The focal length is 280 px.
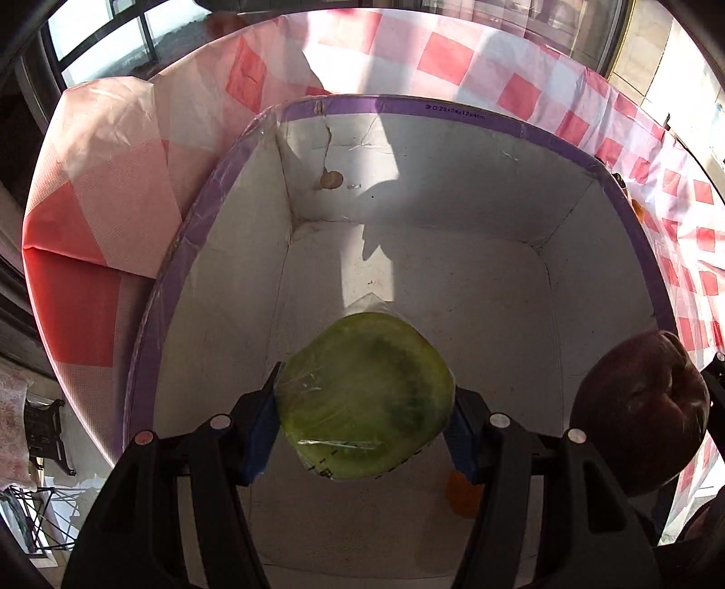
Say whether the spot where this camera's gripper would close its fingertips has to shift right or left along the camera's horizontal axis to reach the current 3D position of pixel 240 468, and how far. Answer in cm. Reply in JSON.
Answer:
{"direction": "left", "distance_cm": 3.3}

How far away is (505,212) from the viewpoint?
0.20 metres

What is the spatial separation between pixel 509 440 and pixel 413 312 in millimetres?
142

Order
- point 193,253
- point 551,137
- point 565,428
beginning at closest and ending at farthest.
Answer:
point 193,253, point 551,137, point 565,428

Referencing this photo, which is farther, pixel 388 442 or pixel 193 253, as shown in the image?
pixel 193 253

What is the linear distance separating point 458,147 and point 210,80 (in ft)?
0.54

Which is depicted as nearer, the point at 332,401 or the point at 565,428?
the point at 332,401

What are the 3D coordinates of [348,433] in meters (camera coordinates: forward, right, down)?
(0.081, -0.004, 0.043)

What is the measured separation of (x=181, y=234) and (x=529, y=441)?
0.467ft

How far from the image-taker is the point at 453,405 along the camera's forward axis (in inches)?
3.39

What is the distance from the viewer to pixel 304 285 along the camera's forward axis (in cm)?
21.0

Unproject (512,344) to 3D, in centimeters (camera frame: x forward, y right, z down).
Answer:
(19.2, 11.7, 3.6)

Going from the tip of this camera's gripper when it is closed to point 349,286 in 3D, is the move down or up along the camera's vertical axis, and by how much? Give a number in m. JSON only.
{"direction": "up", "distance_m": 0.044}

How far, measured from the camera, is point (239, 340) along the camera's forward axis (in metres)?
0.15

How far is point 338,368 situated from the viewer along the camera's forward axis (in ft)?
0.30

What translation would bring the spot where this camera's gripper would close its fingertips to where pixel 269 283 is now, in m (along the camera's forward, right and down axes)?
(0.057, -0.064, -0.045)

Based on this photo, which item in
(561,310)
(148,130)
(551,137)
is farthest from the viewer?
(561,310)

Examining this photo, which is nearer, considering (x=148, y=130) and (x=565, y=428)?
(x=148, y=130)

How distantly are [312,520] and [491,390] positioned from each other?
155 mm

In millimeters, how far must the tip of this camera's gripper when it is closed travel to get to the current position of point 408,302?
89

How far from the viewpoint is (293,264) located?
0.22 metres

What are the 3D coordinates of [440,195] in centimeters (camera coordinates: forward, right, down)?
(20.1, 6.2, -8.0)

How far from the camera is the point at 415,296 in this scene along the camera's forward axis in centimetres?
20.8

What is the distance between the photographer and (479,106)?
25.8 centimetres

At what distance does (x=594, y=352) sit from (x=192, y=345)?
25.0cm

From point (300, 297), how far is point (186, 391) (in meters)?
0.12

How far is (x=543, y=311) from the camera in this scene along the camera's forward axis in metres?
0.20
